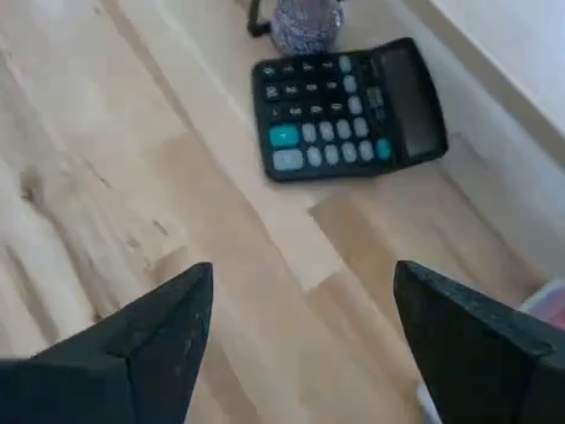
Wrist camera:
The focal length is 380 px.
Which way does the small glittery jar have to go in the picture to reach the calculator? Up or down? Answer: down
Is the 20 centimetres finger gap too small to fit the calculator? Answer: No.
